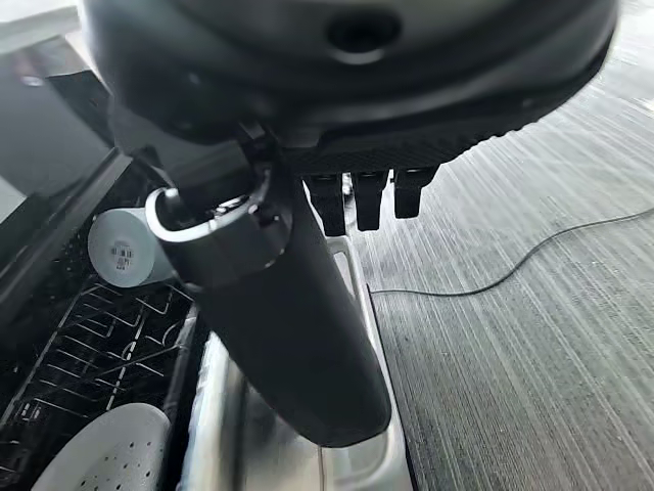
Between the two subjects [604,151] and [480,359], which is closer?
[480,359]

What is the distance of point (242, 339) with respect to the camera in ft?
0.24

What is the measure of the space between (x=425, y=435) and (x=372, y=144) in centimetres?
61.0

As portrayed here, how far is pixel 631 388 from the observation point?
461 millimetres

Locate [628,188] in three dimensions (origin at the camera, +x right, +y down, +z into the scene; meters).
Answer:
(0.666, -0.146, 0.678)

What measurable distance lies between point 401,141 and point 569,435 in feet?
1.99

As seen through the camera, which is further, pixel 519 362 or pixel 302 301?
pixel 519 362

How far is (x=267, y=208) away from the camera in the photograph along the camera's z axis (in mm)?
61

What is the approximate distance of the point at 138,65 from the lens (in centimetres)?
4.7

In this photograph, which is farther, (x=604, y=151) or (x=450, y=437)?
(x=604, y=151)

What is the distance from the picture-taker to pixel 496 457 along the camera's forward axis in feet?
1.58

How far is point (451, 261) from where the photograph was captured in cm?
76.9

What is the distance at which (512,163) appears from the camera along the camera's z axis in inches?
35.44

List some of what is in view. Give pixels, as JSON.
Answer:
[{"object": "white cup", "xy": [128, 246]}]

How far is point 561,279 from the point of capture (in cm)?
61.7

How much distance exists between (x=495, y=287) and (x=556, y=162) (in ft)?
1.42

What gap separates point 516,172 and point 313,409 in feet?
3.23

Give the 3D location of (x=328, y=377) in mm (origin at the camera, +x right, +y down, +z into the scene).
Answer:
(0, 34, 85)
